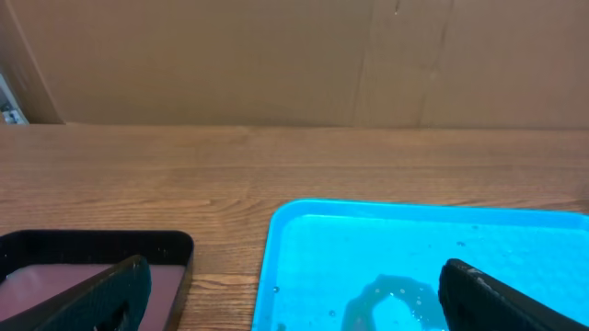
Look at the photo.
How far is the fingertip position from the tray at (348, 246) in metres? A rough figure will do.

0.25 meters

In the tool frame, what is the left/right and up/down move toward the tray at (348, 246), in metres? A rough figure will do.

right by 0.06 meters, then down by 0.15 meters

